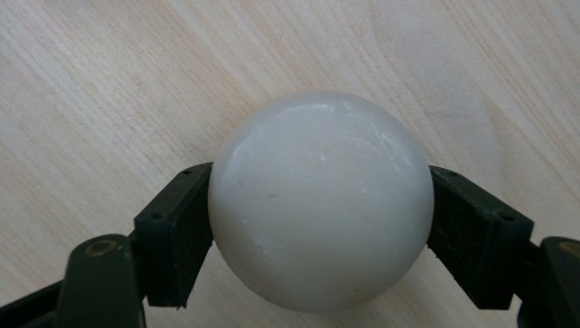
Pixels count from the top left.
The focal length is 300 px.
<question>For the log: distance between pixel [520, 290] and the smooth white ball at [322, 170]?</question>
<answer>Estimated: 0.052 m.</answer>
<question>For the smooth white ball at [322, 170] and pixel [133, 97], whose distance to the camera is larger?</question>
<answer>The farther one is pixel [133, 97].</answer>
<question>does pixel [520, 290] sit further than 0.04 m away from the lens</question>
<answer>yes</answer>
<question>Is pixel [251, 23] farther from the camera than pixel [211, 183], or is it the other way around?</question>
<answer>Pixel [251, 23] lies farther out.</answer>
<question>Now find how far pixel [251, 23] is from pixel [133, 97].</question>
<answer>I'd say 0.052 m.</answer>
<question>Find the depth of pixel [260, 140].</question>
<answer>0.076 m from the camera.</answer>
